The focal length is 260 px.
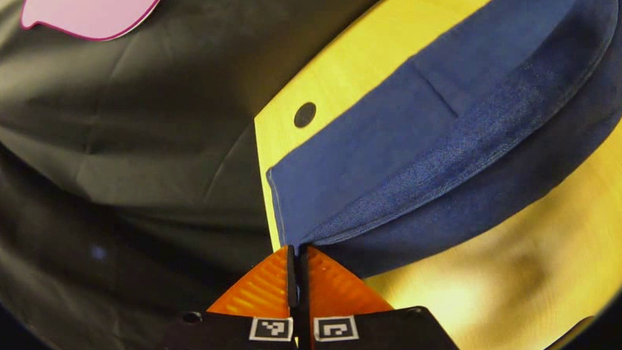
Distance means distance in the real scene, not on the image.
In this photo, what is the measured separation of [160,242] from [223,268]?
0.20 m

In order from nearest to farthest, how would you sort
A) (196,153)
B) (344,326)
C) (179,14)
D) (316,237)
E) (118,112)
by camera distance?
(344,326), (316,237), (179,14), (118,112), (196,153)

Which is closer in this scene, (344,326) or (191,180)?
(344,326)

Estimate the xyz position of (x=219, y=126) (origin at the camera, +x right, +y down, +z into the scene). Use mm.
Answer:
(-194, -114, 491)

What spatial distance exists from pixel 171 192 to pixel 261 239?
0.36 m

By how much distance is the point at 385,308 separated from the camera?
0.08m

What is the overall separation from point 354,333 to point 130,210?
0.69 meters

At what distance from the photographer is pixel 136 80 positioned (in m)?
0.32

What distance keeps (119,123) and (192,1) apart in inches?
11.82

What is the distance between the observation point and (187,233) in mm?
662

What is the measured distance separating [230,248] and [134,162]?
1.363 feet

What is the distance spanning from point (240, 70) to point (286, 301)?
16.96 inches

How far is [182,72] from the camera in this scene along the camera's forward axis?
0.35 metres

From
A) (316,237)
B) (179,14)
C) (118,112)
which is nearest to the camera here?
(316,237)

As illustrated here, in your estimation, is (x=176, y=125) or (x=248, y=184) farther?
(x=248, y=184)

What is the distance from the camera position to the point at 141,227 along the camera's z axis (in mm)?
581

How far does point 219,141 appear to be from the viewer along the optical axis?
523mm

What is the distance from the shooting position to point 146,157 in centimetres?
47.0

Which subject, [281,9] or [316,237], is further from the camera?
[281,9]

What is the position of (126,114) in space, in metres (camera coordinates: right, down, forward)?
(-0.354, -0.121, 0.372)

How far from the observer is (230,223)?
73.4 cm

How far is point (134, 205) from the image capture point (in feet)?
1.75

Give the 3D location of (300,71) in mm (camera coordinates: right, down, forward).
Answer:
(-20, -232, 456)
